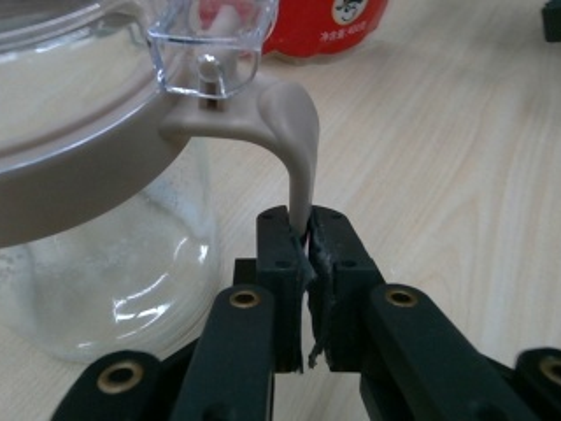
Of the red pouch @ (318, 27) and the spot at (407, 309), the more distant from the viewpoint is the red pouch @ (318, 27).
The depth of the spot at (505, 88) is 23cm.
Of the spot at (249, 295) and the spot at (186, 307), the one in front from the camera's view is the spot at (249, 295).
Relative to the camera, the spot at (477, 28) sits at a depth of 27cm.
Measured from the camera, the spot at (523, 386) is 6cm away.
In this image, the depth of the spot at (390, 120) is roughly 21cm.
Going straight from the red pouch @ (318, 27) to the spot at (407, 309) covers 19cm.
